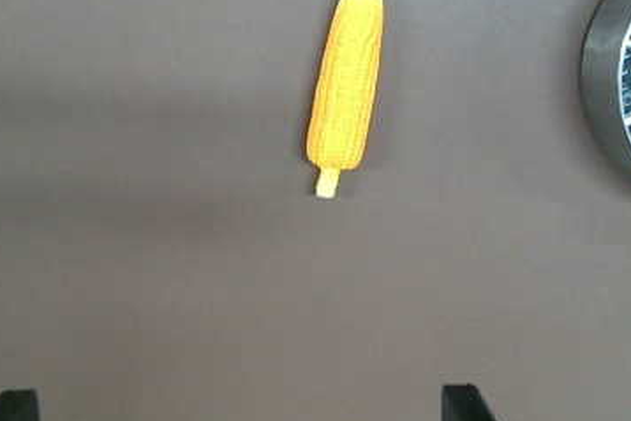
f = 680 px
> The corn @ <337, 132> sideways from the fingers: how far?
Right: 6 centimetres.
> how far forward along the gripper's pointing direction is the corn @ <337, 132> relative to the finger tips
42 centimetres.
